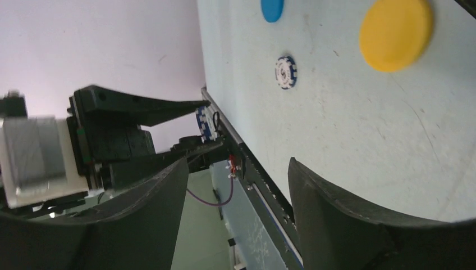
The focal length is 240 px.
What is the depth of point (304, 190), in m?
0.11
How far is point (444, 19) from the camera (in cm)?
13.3
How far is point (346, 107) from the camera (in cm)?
22.1
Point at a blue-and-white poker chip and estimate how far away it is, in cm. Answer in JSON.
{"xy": [284, 70], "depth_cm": 29.5}
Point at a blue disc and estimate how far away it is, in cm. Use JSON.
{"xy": [270, 15], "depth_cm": 29.8}
